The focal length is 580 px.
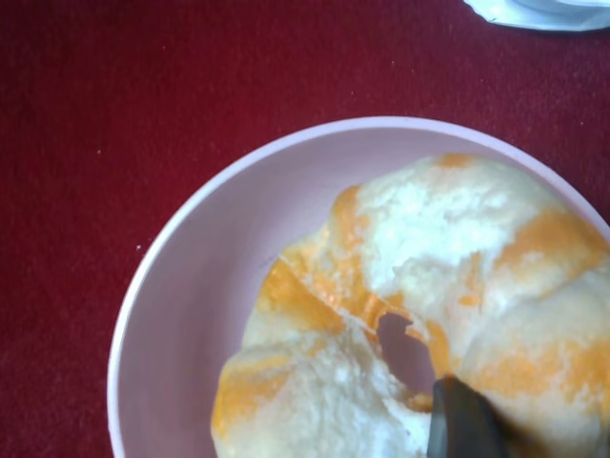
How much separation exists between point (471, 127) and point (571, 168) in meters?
0.043

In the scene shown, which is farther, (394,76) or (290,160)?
(394,76)

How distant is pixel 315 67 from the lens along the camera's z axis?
9.21 inches

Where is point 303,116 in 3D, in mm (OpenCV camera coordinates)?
(-3, -47, 234)

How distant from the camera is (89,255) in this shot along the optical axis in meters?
0.232

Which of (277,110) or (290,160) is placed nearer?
(290,160)

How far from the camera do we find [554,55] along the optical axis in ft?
0.768

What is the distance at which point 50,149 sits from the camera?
0.762ft

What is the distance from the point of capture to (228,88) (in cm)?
23.4

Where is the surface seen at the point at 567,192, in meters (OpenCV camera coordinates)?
(0.078, -0.012, 0.177)

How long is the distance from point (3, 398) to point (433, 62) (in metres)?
0.218

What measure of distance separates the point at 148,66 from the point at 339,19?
0.259ft

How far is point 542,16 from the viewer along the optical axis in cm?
22.3

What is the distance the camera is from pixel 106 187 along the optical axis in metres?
0.232

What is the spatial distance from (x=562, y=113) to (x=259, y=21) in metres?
0.127

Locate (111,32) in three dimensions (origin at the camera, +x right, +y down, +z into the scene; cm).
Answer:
(-7.9, -8.0, 23.2)

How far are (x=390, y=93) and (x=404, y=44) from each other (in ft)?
0.066

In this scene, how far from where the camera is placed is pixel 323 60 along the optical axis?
23.4 cm

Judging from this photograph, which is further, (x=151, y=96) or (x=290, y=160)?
(x=151, y=96)

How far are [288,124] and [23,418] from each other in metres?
0.157

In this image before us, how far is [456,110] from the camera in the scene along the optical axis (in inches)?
9.22
